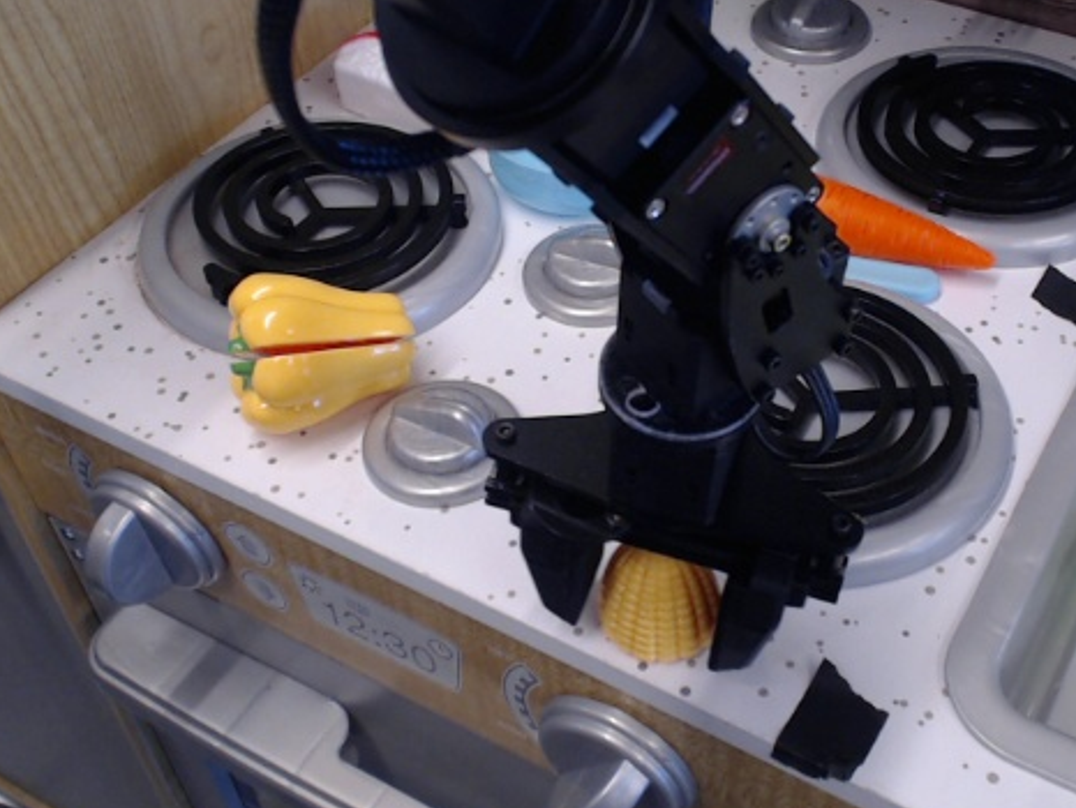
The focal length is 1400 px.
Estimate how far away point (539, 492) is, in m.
0.375
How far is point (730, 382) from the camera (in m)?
0.318
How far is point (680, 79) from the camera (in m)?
0.239
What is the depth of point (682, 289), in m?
0.301
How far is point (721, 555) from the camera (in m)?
0.375
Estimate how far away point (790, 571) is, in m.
0.367
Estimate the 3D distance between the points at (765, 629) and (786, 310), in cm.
11.4
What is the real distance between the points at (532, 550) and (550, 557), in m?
0.005
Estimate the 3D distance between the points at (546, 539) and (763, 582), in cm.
5.9
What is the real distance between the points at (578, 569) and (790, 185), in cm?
16.4
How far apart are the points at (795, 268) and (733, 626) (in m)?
0.133
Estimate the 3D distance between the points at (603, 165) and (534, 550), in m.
0.166
